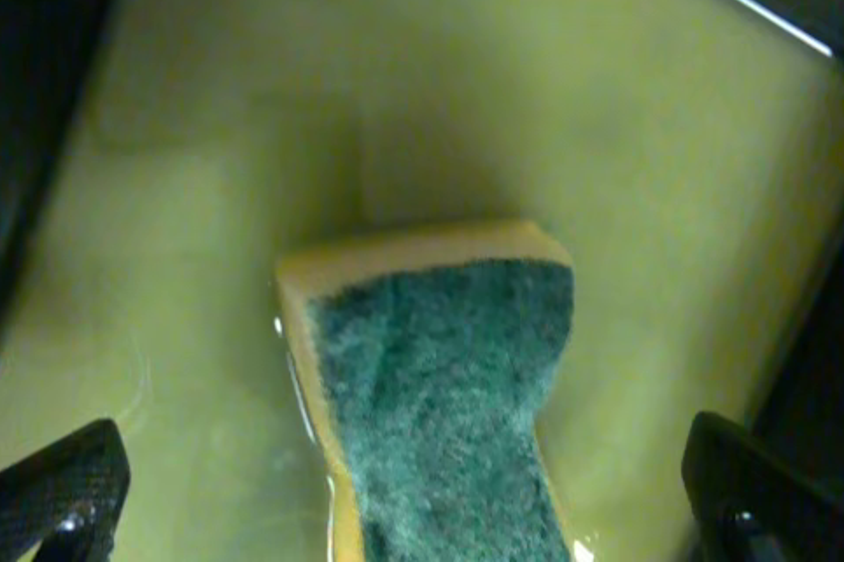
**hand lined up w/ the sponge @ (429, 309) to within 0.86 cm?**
No.

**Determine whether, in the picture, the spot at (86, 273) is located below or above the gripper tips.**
In the picture, the spot at (86, 273) is above the gripper tips.

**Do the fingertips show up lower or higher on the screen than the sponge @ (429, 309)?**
The fingertips are lower in the image.

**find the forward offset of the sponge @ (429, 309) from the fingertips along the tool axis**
1.5 cm more.

